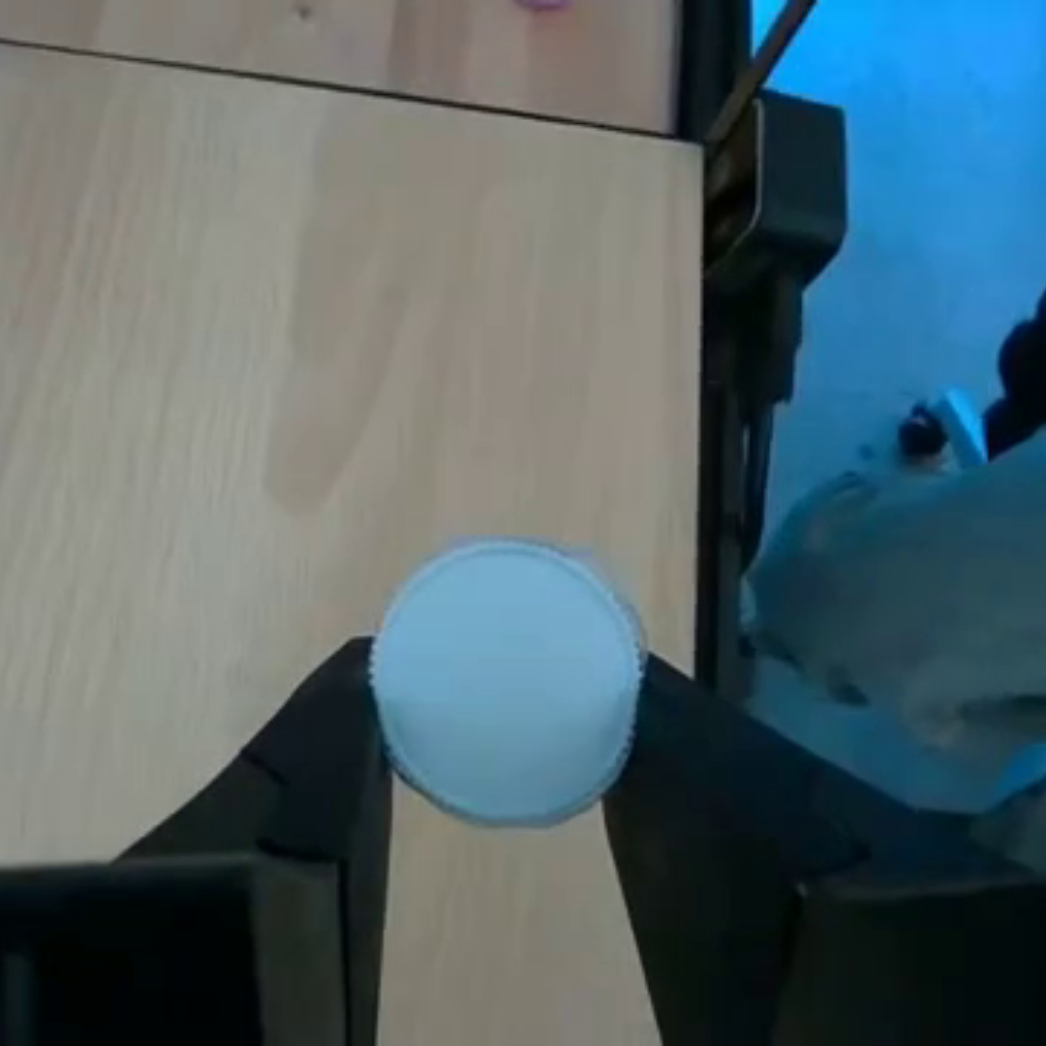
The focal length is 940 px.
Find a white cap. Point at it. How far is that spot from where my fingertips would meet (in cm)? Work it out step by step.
Where the fingertips would meet: at (502, 697), depth ≈ 11.0 cm
White cap: at (507, 663), depth ≈ 9.2 cm
Ahead = object depth − fingertip depth = 9.2 − 11.0 = -1.8 cm
Right of the fingertips ≈ -0.1 cm
Down from the fingertips ≈ -0.6 cm
Distance = √(ahead² + right² + down²) = √((-1.8)² + (-0.1)² + (-0.6)²) = 1.9 cm
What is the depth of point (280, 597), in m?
0.216
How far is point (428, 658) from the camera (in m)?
0.092
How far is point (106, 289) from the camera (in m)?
0.231
